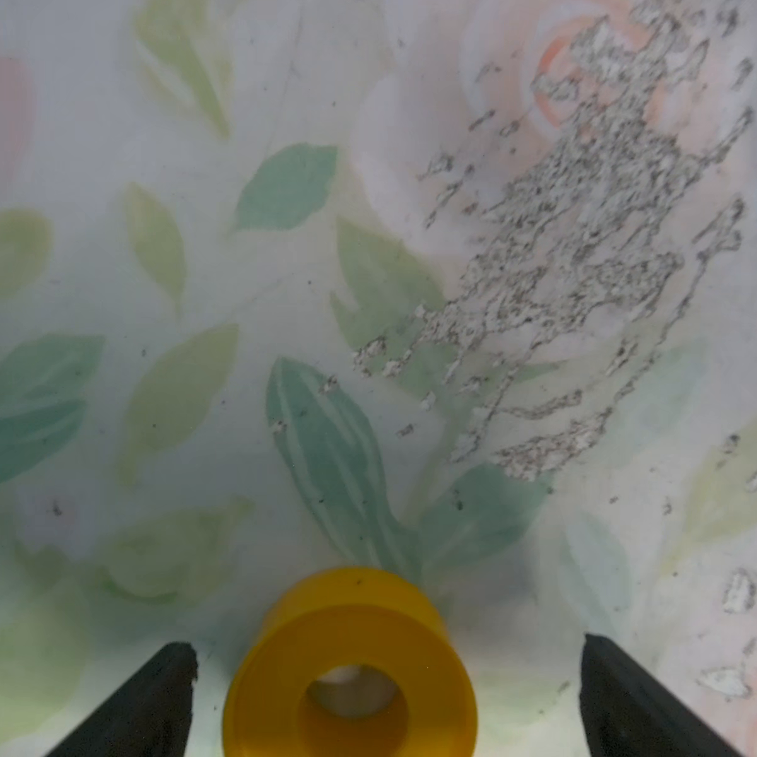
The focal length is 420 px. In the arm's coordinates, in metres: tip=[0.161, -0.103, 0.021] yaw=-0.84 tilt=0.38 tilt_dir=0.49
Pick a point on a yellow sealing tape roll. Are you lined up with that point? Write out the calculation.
Yellow sealing tape roll: pixel (354, 616)
Spot straight below the gripper: (384, 646)
Offset right in the image ~ -0.007 m
Offset up in the image ~ 0.009 m
Image right, in the arm's axes = (cos(yaw), sin(yaw)) = (cos(-0.84), sin(-0.84)) = (0.667, -0.745)
Image up, in the arm's axes = (-sin(yaw), cos(yaw)) = (0.745, 0.667)
Move = offset right * image right + offset up * image up = -0.007 * (0.667, -0.745) + 0.009 * (0.745, 0.667) = (0.002, 0.011) m
Target = tip + move = (0.161, -0.103) + (0.002, 0.011) = (0.163, -0.092) m
Distance to move = sqrt(0.002**2 + 0.011**2) = 0.011 m
Lined up (within 0.02 m)? 0.011 < 0.02, so yes
